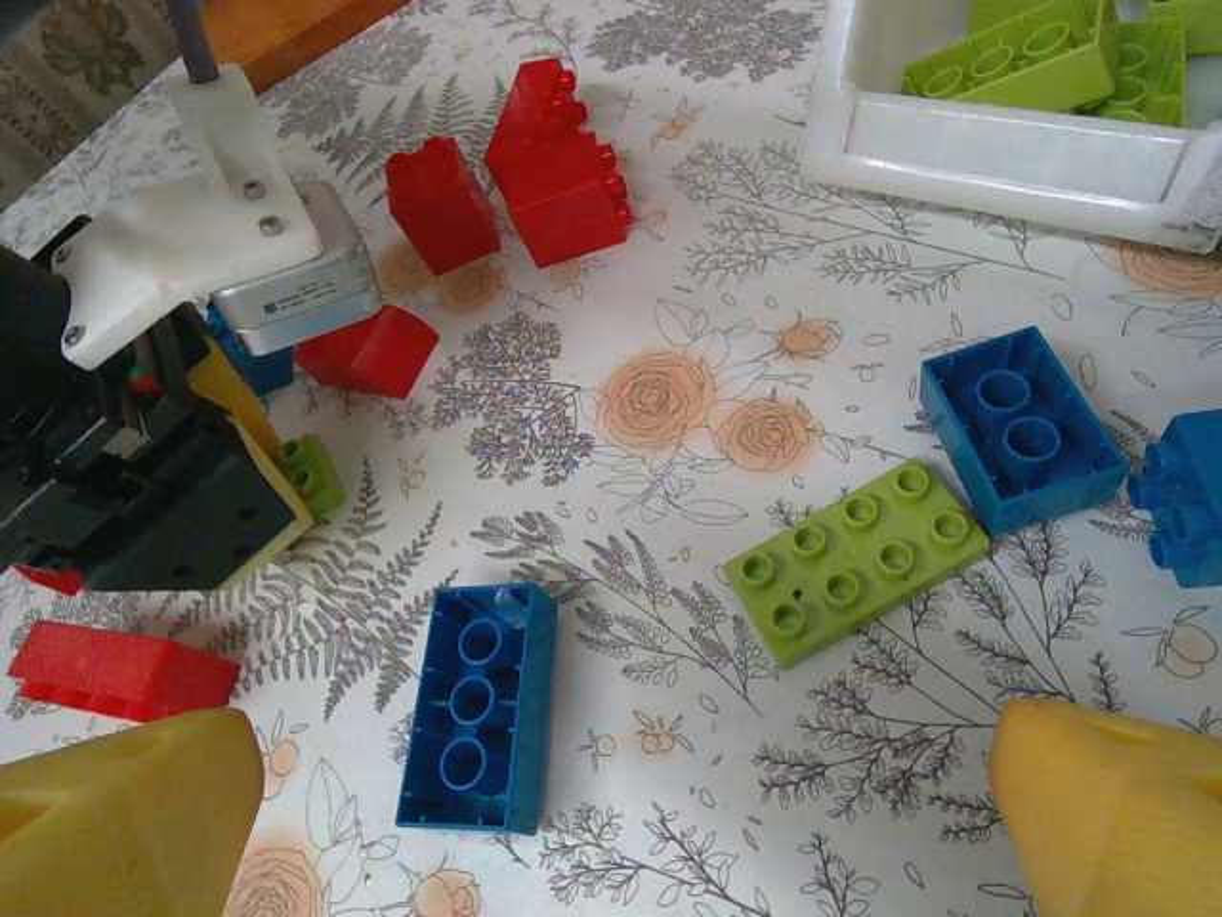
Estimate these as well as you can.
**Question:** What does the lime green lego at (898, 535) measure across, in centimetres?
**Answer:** Probably around 3.1cm.

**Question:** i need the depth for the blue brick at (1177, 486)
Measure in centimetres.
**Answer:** Maybe 17.1cm.

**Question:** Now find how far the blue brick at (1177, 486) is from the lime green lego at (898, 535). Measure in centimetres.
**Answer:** Close to 6.3cm.

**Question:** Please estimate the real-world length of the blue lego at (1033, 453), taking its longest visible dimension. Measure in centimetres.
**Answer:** Best guess, 5.0cm.

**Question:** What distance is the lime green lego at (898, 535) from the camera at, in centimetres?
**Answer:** It's 19.9cm away.

